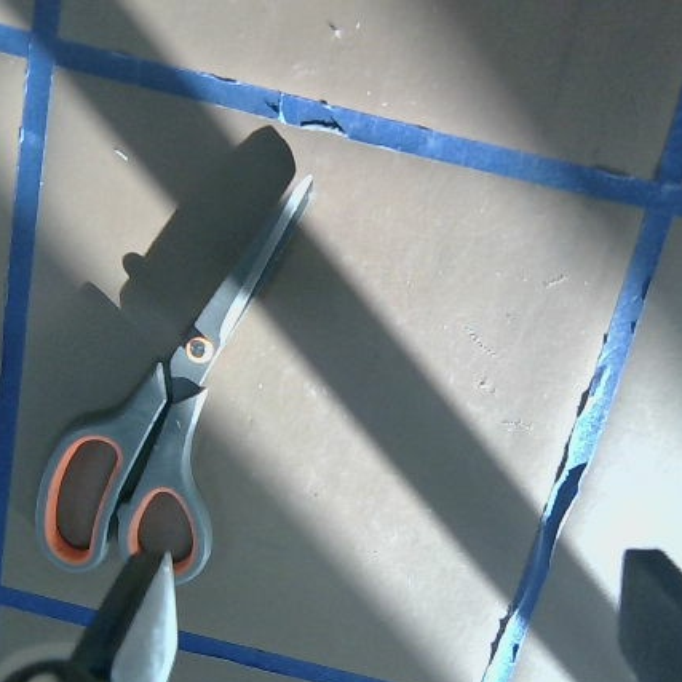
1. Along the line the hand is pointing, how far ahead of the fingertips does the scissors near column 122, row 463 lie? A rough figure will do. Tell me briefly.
6in.
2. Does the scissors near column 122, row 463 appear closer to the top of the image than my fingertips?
Yes.
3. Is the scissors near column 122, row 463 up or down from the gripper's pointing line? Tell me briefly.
Move down.
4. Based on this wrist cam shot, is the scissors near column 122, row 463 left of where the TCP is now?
yes
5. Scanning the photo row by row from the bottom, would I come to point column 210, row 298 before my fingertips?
No.
